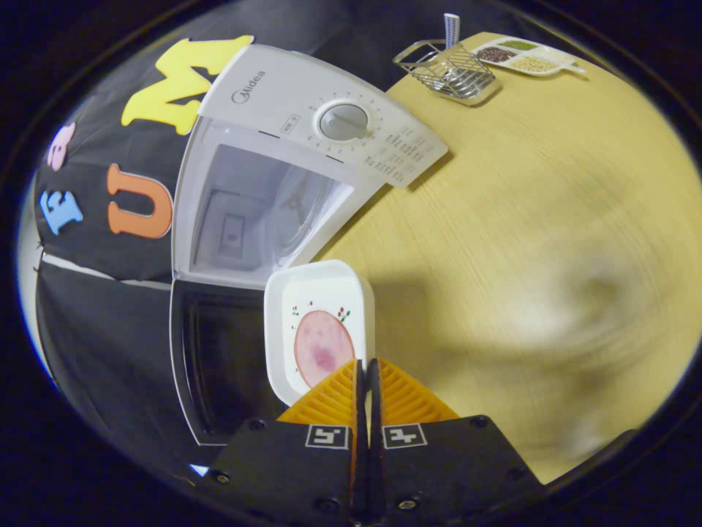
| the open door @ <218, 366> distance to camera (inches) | 12.9 |
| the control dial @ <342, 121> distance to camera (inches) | 5.9 |
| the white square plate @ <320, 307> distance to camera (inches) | 7.8 |
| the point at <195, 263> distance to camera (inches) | 13.8 |
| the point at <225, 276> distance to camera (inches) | 15.0 |
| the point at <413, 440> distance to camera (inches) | 2.1 |
